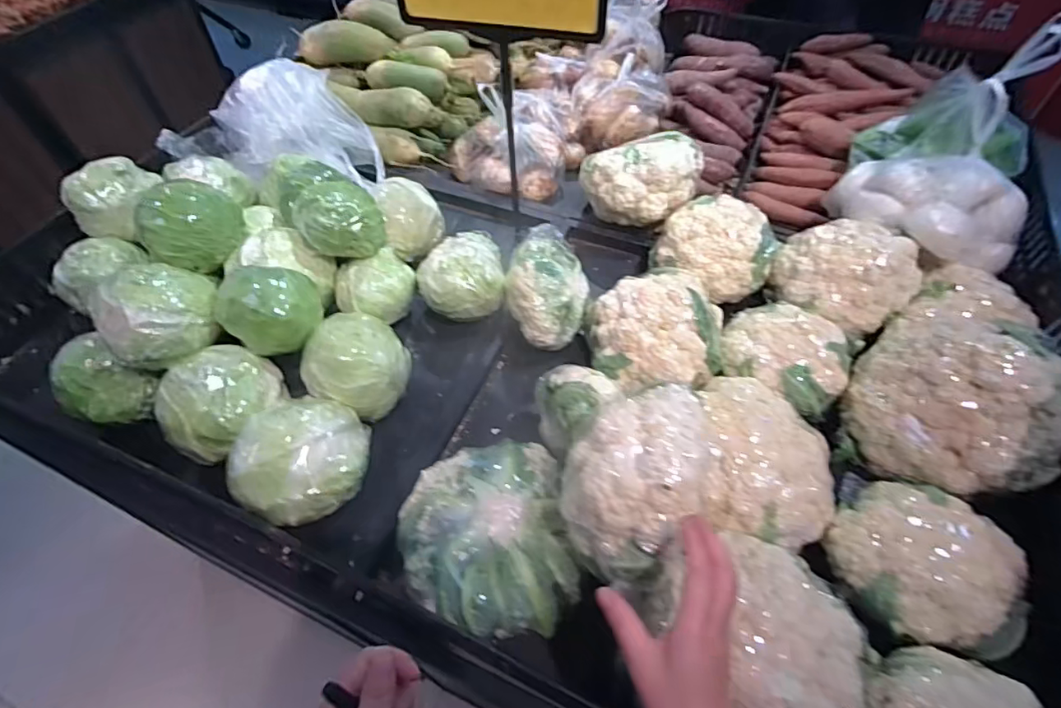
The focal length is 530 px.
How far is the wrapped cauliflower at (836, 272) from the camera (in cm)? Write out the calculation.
Edges: (782, 243), (908, 303)
Physical span ≈ 22.4 cm
Span in the image = √((908 − 782)² + (303 − 243)²) = 140 px
Depth = focal length × physical span / span in the image = 530 × 22.4 / 140 = 84.8 cm
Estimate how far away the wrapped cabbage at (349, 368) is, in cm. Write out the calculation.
Edges: (307, 340), (406, 387)
Physical span ≈ 16.5 cm
Span in the image = √((406 − 307)² + (387 − 340)²) = 110 px
Depth = focal length × physical span / span in the image = 530 × 16.5 / 110 = 79.5 cm
